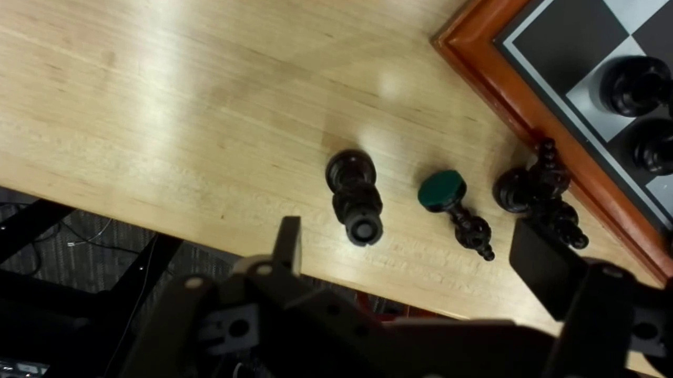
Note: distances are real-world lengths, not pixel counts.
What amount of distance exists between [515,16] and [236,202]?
0.605 ft

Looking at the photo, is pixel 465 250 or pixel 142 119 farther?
pixel 465 250

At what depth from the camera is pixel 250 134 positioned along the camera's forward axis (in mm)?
227

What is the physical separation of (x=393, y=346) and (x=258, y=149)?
17.4 cm

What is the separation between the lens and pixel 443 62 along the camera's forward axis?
0.21 metres

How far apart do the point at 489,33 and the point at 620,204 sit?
0.440ft

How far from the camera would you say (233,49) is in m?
0.21

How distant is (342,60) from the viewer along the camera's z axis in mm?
213

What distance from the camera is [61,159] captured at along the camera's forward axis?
23.1 centimetres

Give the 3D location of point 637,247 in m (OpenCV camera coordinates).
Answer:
(0.192, 0.037, 0.247)

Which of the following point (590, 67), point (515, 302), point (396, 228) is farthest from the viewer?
point (515, 302)

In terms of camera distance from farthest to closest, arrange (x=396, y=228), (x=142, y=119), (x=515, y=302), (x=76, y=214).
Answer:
(x=76, y=214) → (x=515, y=302) → (x=396, y=228) → (x=142, y=119)

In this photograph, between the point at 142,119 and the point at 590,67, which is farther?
the point at 142,119

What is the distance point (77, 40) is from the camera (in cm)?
20.7

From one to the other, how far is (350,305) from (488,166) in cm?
17.5

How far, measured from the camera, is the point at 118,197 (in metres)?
0.24

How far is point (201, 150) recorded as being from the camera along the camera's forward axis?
0.756ft

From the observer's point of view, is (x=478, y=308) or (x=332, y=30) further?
(x=478, y=308)

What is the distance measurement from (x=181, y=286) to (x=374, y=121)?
0.15m

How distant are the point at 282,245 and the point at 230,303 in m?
0.03

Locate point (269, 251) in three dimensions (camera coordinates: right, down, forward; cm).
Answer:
(-4.5, 4.1, 25.5)

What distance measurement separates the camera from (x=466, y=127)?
0.23 meters

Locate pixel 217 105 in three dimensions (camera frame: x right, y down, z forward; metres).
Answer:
(-0.069, -0.048, 0.221)
